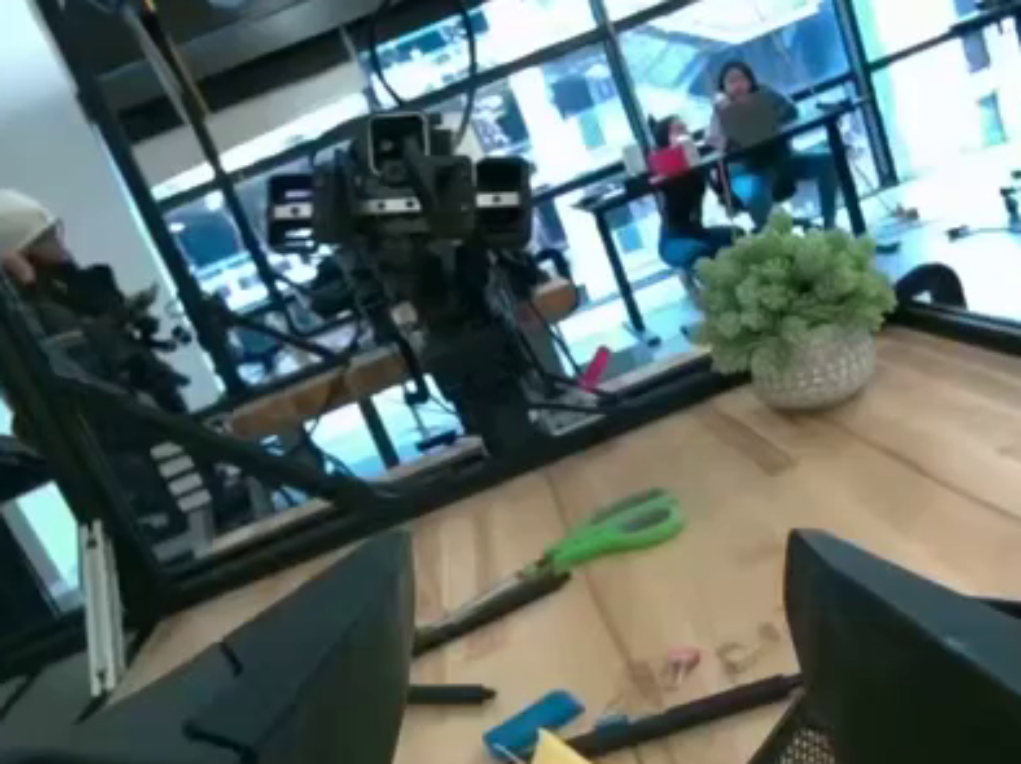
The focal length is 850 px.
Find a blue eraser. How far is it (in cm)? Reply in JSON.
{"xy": [511, 736], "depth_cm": 40.1}
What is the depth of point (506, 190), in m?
0.588
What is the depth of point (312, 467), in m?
0.789
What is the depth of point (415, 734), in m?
0.441
